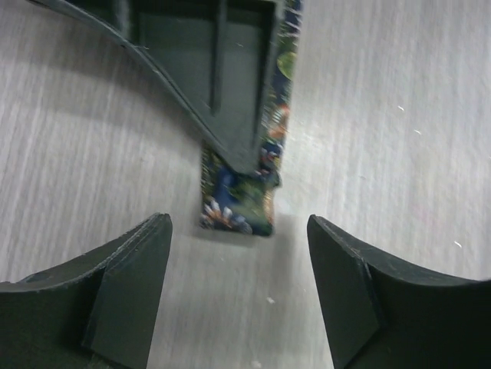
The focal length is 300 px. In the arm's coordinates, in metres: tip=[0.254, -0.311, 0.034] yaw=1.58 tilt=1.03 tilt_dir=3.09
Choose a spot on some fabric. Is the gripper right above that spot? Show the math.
Fabric: at (238, 200)
Going straight down, the gripper lands at: (237, 223)
Error right in the image ≈ 0.001 m
Error up in the image ≈ 0.012 m
Image right, in the arm's axes = (cos(yaw), sin(yaw)) = (cos(1.58), sin(1.58)) = (-0.009, 1.000)
Image up, in the arm's axes = (-sin(yaw), cos(yaw)) = (-1.000, -0.009)
Move = error right × image right + error up × image up = 0.001 × (-0.009, 1.000) + 0.012 × (-1.000, -0.009) = (-0.012, 0.001) m
Goal = tip + move = (0.254, -0.311) + (-0.012, 0.001) = (0.242, -0.310) m
Distance to move = √((-0.012)² + 0.001²) = 0.012 m
Lined up (within 0.02 m)? 0.012 < 0.02, so yes
